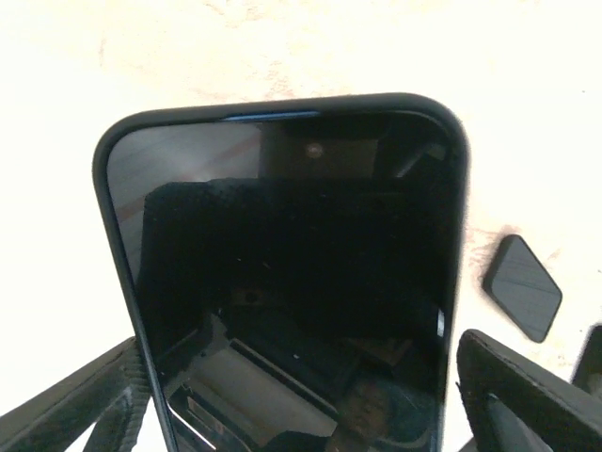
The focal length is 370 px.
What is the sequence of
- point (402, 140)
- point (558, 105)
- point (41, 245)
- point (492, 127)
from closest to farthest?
point (402, 140), point (41, 245), point (492, 127), point (558, 105)

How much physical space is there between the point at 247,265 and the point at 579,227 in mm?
558

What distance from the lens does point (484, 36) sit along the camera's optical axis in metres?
0.357

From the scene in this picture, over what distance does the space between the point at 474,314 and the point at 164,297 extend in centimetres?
38.3

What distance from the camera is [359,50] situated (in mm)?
286

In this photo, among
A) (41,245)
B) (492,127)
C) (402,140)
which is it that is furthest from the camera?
(492,127)

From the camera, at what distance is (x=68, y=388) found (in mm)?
67

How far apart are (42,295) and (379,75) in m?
0.279

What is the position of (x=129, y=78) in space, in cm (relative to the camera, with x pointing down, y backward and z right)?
(-8.3, -20.9, -9.7)

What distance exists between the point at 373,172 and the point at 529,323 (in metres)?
0.455

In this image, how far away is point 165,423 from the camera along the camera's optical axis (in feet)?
0.301

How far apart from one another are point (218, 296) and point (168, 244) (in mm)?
16

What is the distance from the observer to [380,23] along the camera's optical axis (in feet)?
0.964

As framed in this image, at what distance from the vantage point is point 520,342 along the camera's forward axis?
0.437 m

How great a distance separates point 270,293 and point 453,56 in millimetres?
343

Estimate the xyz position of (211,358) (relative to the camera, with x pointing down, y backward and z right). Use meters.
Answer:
(0.032, -0.086, -0.020)

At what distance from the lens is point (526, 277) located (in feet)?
1.353

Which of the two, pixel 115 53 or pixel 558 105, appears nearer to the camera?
pixel 115 53

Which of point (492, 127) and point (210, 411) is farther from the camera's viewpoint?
point (492, 127)

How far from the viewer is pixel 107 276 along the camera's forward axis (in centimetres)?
21.3

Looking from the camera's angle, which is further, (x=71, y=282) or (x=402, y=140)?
(x=71, y=282)

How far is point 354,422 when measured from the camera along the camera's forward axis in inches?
3.52

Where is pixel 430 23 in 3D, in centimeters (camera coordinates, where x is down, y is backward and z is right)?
(-17.7, -32.0, 11.7)
